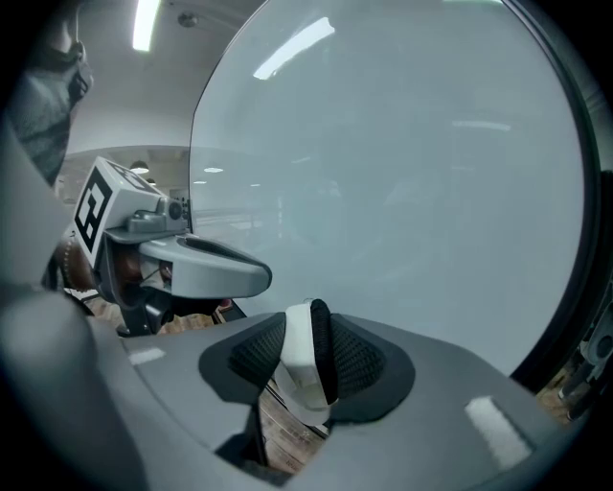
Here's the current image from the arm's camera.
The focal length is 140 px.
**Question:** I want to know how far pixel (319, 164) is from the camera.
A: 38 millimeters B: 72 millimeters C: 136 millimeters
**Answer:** C

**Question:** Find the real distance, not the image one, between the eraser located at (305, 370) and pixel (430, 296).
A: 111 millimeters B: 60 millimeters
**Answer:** A

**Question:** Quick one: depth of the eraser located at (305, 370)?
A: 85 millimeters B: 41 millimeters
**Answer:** A

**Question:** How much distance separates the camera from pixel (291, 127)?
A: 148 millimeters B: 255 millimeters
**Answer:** A

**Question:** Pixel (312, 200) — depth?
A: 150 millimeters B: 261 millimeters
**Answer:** A

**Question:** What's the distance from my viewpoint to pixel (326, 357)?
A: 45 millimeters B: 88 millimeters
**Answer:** B

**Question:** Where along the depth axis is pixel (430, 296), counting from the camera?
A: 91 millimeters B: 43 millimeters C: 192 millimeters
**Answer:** A

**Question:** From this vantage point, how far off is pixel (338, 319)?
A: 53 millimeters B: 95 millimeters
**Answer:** B

